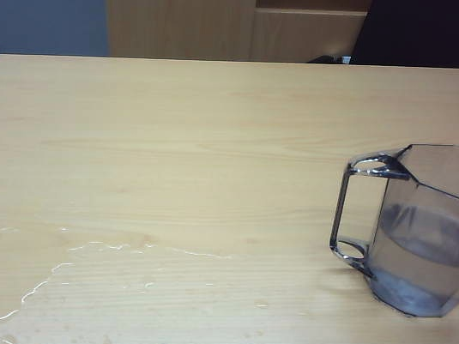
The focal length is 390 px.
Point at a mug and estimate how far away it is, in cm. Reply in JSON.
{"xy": [409, 265], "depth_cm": 25.9}
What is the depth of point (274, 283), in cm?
30.1
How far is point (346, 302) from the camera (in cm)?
28.9
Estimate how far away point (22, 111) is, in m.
0.569
